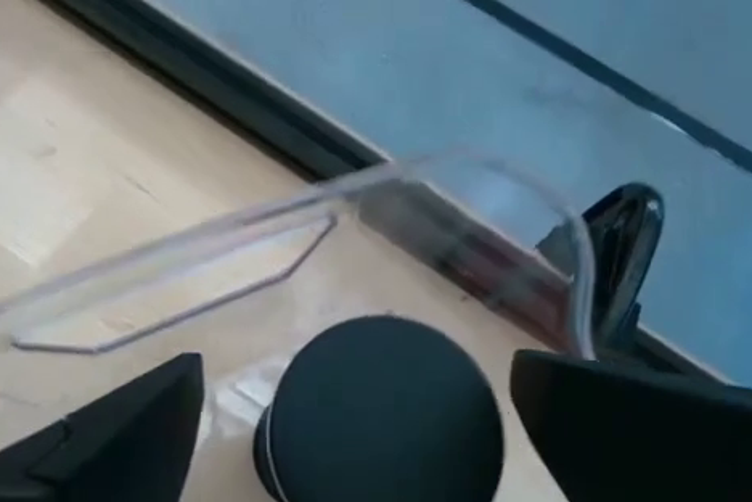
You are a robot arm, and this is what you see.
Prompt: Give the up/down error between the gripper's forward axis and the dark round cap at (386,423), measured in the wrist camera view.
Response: Down by 0.4 centimeters

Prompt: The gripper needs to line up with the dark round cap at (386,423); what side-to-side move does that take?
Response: Right by 0.3 centimeters

